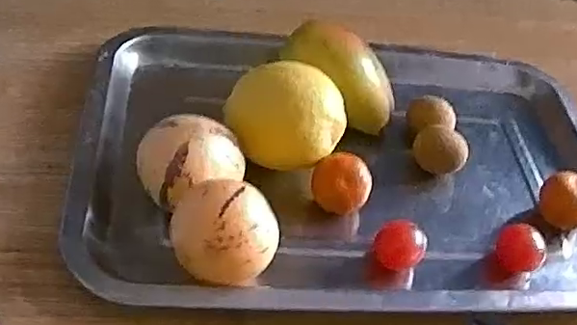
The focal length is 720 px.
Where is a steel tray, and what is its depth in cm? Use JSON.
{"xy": [522, 126], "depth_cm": 43.4}
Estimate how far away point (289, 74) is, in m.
0.356
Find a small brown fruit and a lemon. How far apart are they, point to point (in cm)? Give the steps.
Small brown fruit: at (442, 152), depth ≈ 38.1 cm
Lemon: at (286, 118), depth ≈ 34.9 cm
Gap across the image ≈ 9.0 cm
Depth gap = 38.1 - 34.9 = 3.2 cm
Straight-line distance = √(gap across the image² + depth gap²) = √(9.0² + 3.2²) = 9.6 cm
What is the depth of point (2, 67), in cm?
42.4
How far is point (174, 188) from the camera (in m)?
0.328
